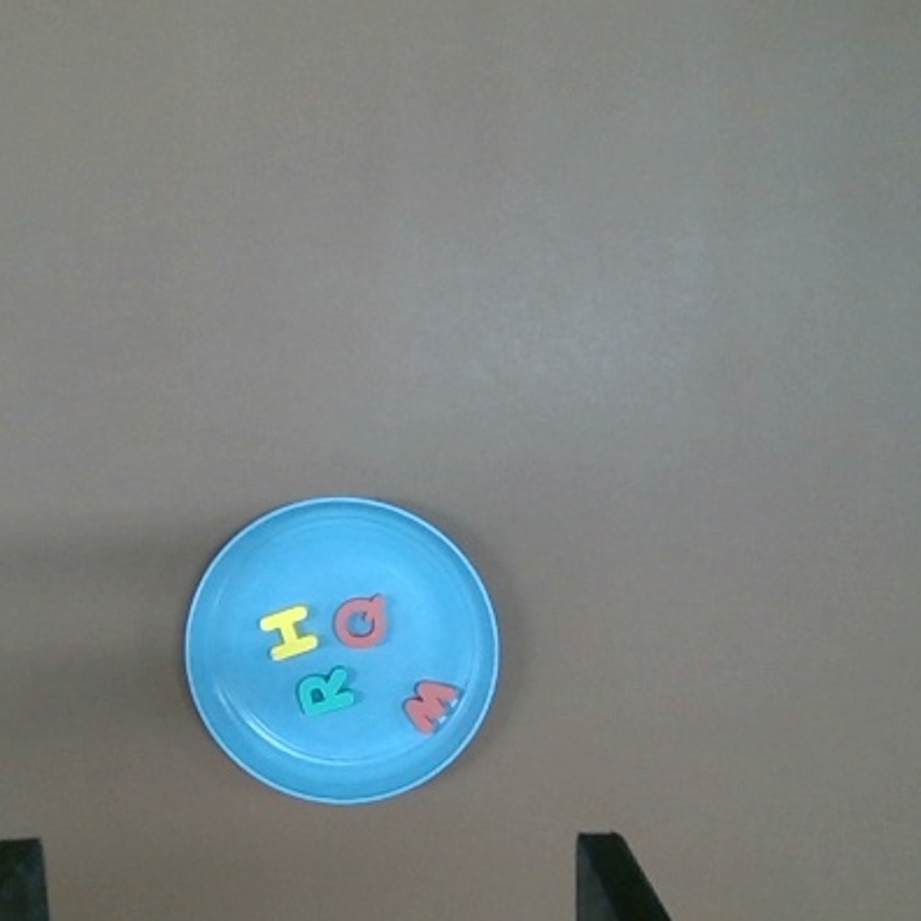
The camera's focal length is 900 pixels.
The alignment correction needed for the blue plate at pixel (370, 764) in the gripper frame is 1.3 centimetres to the right and 14.8 centimetres down.
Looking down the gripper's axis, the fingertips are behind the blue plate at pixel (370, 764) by 41.1 centimetres.
